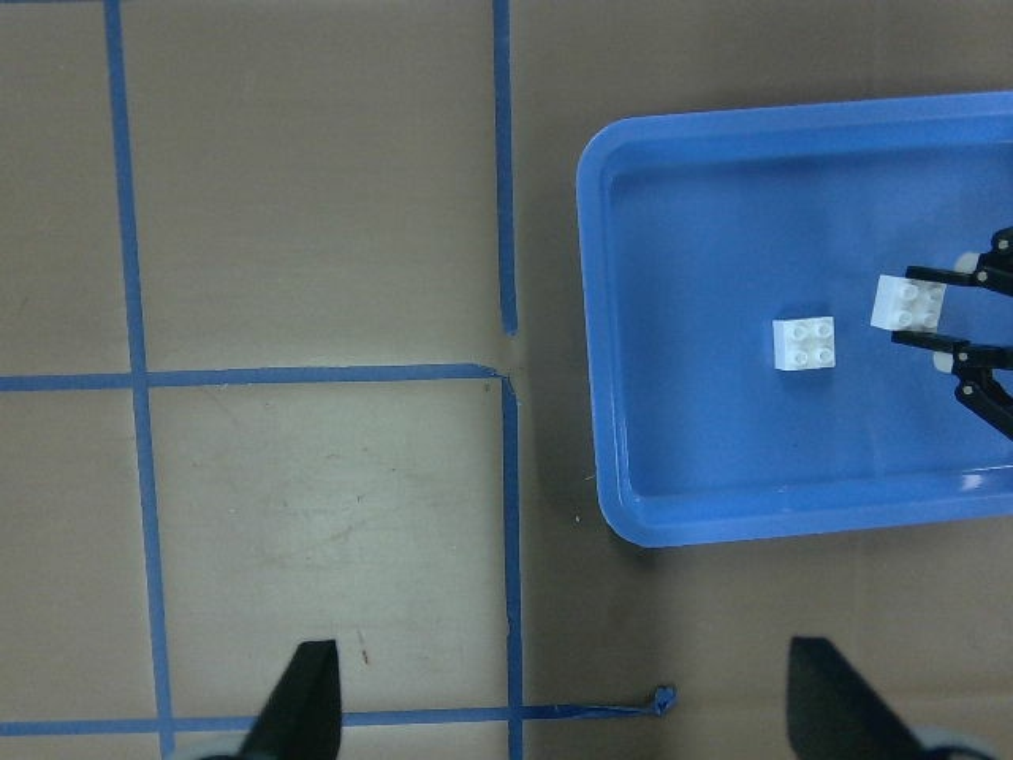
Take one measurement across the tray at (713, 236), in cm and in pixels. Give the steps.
Real size ≈ 26.6 cm
Edge pixels: (791, 106), (822, 532)
Size in pixels = √((822 − 791)² + (532 − 106)²) = 427 px
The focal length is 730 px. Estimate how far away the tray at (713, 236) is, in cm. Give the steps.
Depth = focal length × real size ÷ size in pixels = 730 × 26.6 ÷ 427 = 45.5 cm
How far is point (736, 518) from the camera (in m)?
0.468
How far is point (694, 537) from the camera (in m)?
0.467
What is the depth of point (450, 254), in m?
0.476
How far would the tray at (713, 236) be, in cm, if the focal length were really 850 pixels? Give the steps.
Depth = focal length × real size ÷ size in pixels = 850 × 26.6 ÷ 427 = 53.0 cm
